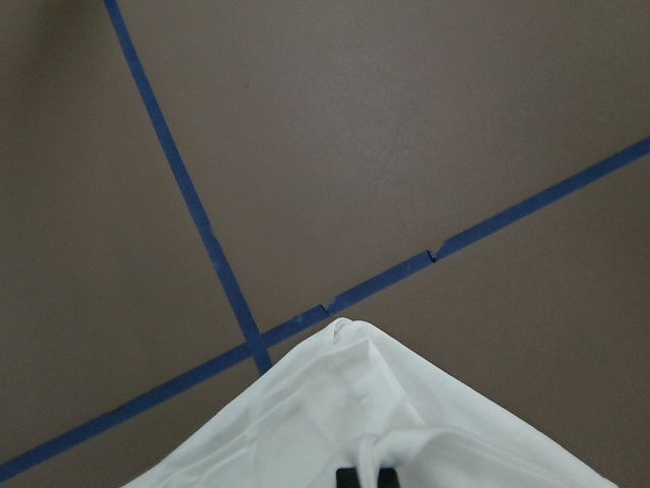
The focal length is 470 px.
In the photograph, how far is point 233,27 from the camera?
0.38 m

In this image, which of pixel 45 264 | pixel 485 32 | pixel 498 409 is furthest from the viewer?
pixel 485 32

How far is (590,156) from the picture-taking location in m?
0.31

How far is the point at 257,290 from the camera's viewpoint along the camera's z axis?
0.30 metres

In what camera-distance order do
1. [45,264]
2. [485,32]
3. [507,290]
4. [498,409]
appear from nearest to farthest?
[498,409], [507,290], [45,264], [485,32]

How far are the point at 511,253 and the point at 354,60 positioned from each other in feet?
0.60

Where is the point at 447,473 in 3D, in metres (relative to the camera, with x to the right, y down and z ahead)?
(0.056, 0.107, 0.218)

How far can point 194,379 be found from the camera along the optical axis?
0.28 metres

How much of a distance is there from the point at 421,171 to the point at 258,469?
210 mm

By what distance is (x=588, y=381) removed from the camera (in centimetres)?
26.5

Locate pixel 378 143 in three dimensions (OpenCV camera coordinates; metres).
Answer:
(0.037, -0.069, 0.330)

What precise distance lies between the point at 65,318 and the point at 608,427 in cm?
33.1

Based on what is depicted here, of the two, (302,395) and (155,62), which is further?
(155,62)

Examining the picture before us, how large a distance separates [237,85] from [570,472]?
0.33 metres

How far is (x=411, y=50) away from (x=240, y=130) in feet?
0.47

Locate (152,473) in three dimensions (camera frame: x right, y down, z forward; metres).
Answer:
(-0.097, 0.129, 0.262)

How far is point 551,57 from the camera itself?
1.129 feet

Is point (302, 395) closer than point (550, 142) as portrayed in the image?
Yes

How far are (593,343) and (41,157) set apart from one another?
395 millimetres

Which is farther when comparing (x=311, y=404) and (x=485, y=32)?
(x=485, y=32)

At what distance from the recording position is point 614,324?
0.900ft

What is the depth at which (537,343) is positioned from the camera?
274 millimetres

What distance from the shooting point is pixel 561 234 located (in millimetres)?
296
